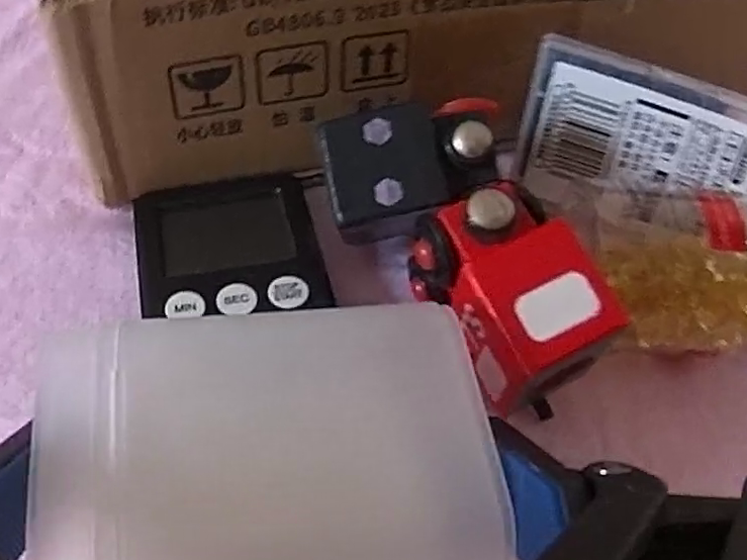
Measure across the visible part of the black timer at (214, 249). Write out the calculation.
Real size ≈ 5.1 cm
Opposite edges: (137, 256), (316, 240)
Apparent size = √((316 − 137)² + (256 − 240)²) = 180 px
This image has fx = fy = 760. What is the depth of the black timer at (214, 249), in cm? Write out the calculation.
Distance from the camera = focal length × real size ÷ apparent size = 760 × 5.1 ÷ 180 = 21.5 cm
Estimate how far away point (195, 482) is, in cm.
11.5
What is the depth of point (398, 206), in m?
0.182
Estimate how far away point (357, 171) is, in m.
0.186
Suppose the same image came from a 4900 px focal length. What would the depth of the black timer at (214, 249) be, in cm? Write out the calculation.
Distance from the camera = focal length × real size ÷ apparent size = 4900 × 5.1 ÷ 180 = 138.8 cm
